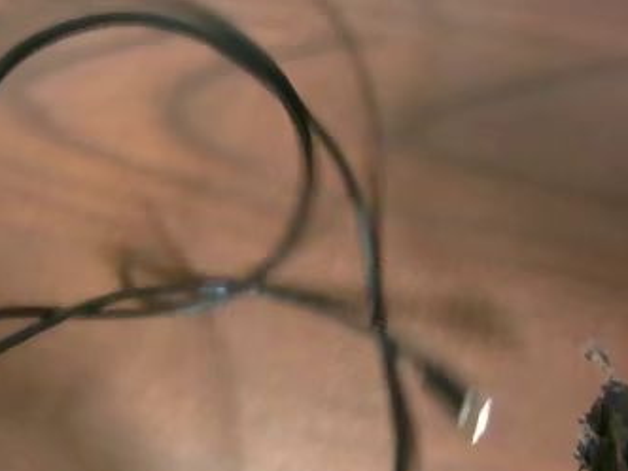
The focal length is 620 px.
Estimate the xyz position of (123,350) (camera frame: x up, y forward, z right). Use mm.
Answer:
(-50, 258, -82)

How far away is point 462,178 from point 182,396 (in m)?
0.143

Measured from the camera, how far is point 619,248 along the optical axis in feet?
0.766

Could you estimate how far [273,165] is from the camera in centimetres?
26.4

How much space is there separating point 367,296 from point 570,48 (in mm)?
128

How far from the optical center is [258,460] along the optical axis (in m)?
0.239

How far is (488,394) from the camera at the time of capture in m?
0.230

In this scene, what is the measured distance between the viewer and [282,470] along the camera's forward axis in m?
0.237

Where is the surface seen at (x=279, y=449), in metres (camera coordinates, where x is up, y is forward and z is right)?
(-0.083, 0.238, -0.014)

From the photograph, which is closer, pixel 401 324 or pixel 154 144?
pixel 401 324

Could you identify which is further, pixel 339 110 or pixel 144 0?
pixel 144 0

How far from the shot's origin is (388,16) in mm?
270

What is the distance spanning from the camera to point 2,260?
27.8 cm

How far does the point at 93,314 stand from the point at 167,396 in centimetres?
5.0

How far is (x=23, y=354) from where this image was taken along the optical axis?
266 millimetres

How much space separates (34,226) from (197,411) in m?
0.118

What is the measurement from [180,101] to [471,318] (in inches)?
6.24

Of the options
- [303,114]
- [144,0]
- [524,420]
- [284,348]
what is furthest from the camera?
[144,0]

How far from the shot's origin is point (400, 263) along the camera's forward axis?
0.246 metres

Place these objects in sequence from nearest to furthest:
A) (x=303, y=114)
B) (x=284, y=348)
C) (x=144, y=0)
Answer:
(x=284, y=348), (x=303, y=114), (x=144, y=0)

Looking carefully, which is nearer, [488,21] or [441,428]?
[441,428]

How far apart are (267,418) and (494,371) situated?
88 mm

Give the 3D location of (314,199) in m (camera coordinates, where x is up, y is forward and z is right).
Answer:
(0.015, 0.258, 0.000)
